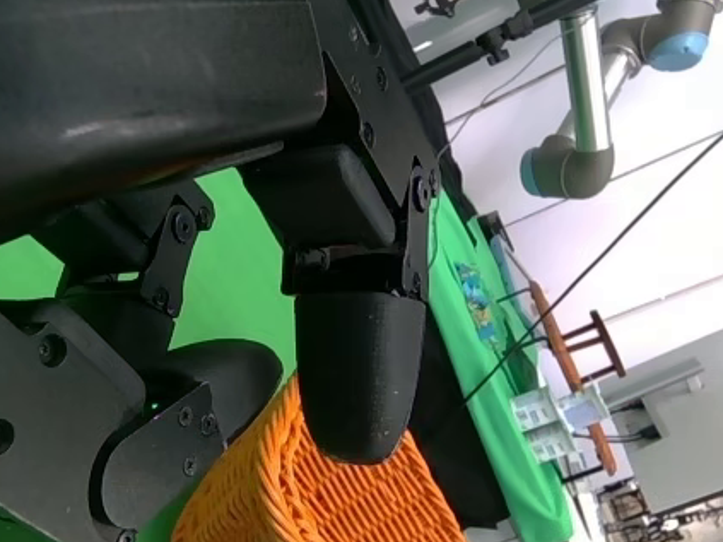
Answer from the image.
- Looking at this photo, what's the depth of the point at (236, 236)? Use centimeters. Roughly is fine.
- 53 centimeters
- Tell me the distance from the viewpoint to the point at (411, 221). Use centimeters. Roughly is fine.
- 12 centimeters
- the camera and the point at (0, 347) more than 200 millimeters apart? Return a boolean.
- False
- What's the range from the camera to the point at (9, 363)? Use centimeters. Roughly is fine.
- 8 centimeters
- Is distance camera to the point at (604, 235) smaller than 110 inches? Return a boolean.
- True
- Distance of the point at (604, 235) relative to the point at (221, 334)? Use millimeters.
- 1690 millimeters
